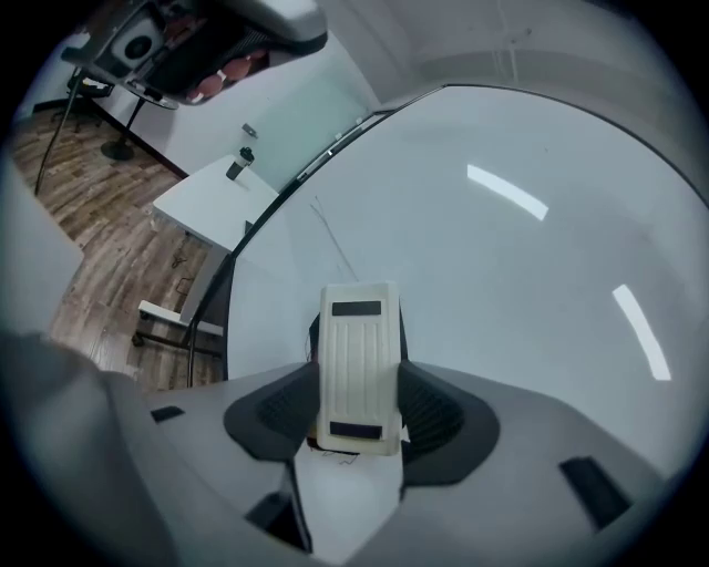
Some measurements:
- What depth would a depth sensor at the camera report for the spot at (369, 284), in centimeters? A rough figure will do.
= 11
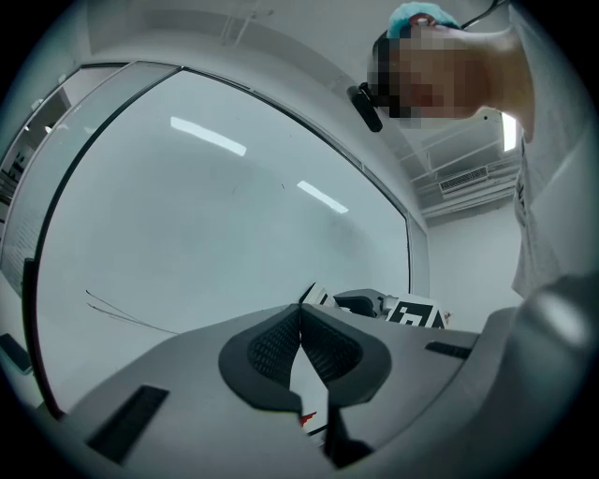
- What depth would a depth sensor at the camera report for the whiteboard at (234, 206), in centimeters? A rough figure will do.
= 22
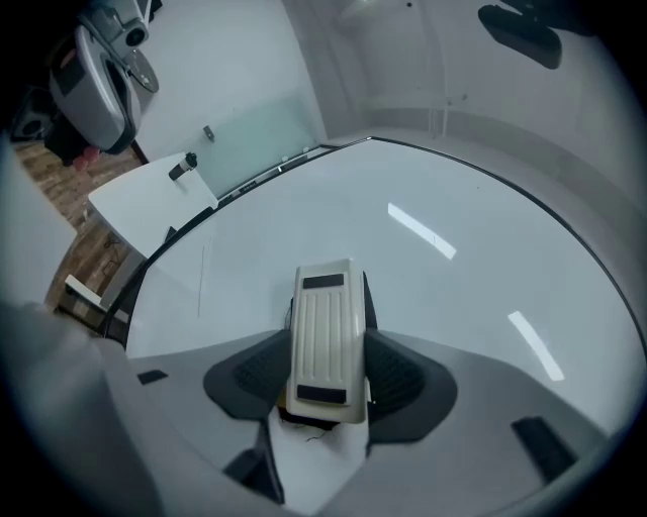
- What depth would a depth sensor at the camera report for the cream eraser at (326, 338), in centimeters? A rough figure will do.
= 9
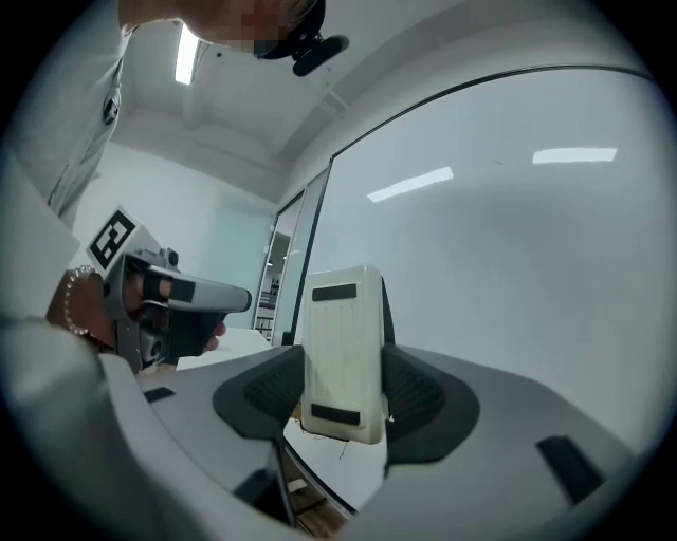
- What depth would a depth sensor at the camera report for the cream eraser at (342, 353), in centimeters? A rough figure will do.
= 9
